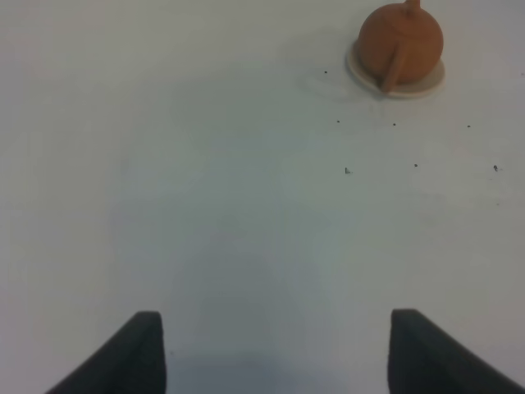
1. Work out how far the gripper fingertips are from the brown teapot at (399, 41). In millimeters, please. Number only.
430
